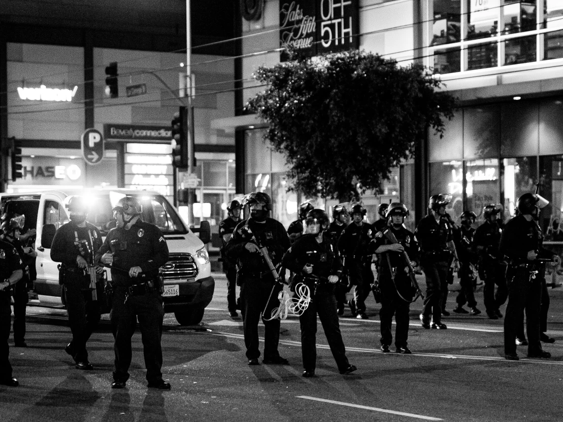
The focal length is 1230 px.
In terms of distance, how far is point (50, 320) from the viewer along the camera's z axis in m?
21.1

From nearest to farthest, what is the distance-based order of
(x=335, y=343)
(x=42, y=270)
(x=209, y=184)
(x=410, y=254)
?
(x=335, y=343) → (x=410, y=254) → (x=42, y=270) → (x=209, y=184)

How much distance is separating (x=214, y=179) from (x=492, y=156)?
135 feet

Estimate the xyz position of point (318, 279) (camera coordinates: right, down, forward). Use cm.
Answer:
(40, 74, 1330)

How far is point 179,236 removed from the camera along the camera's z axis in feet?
65.0

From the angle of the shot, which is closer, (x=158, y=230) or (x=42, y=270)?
(x=158, y=230)

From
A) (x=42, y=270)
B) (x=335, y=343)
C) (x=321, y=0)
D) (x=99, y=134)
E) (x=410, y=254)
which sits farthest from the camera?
(x=99, y=134)

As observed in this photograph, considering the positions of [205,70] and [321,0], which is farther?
[205,70]

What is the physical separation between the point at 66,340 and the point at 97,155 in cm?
3323

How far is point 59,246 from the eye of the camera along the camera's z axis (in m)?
15.0

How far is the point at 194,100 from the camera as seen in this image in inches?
2822

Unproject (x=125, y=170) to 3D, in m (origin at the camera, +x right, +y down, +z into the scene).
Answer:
(-8.45, -2.19, 67.12)

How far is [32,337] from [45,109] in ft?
169

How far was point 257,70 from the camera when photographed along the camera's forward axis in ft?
116

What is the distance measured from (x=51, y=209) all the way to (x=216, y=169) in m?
53.9

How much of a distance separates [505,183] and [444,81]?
367 cm

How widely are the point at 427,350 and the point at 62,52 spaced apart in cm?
5677

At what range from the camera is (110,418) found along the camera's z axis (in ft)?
34.0

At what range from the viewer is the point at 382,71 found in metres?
32.3

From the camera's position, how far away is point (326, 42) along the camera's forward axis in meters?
39.6

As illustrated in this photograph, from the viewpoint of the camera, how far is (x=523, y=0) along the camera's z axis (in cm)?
3430

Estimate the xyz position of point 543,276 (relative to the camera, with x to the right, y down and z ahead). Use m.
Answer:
(3.08, 0.77, 14.37)
